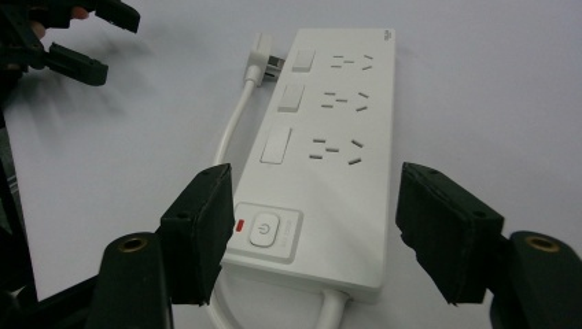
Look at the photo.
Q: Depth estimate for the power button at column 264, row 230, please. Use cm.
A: around 15.3 centimetres
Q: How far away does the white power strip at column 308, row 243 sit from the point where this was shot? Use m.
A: around 0.150 metres
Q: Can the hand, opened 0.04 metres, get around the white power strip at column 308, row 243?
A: no
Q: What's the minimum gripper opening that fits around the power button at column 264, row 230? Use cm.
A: around 1.3 centimetres
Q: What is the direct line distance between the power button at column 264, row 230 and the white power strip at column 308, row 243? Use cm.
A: around 2.3 centimetres
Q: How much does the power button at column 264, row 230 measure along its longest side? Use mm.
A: around 19 millimetres
